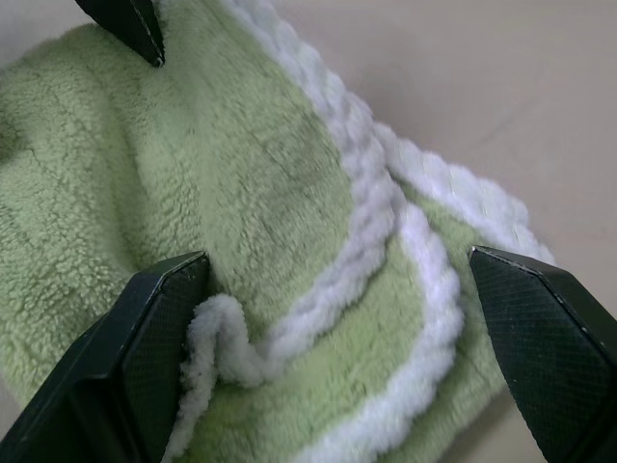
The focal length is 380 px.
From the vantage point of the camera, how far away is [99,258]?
86 mm

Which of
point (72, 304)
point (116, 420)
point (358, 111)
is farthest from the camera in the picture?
point (358, 111)

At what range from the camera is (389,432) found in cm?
7.2

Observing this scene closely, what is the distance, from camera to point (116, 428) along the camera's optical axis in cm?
5.9

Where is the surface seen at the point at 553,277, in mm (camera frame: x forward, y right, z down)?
(71, 48, 9)

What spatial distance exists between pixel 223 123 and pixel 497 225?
3.08 inches

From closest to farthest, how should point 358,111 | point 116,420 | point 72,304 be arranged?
point 116,420
point 72,304
point 358,111

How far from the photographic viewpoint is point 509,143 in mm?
145

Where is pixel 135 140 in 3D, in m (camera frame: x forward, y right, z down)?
(0.107, -0.047, -0.025)

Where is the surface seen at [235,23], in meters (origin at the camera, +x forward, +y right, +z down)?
(0.109, -0.019, -0.060)

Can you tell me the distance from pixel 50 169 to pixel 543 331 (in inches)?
4.54

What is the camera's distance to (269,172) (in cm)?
9.4

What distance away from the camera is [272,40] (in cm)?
10.6

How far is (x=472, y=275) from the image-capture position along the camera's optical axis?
0.09 m

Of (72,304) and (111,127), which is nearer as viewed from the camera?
(72,304)

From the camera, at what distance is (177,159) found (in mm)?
102

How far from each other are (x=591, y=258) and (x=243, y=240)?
0.11 meters

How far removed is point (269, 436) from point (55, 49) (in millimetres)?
124

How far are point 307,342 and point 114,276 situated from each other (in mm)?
46

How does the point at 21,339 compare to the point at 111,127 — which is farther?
the point at 111,127

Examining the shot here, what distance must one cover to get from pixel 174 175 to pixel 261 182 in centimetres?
2.5

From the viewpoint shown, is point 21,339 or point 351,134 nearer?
point 21,339

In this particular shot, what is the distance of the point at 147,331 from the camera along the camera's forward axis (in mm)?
63
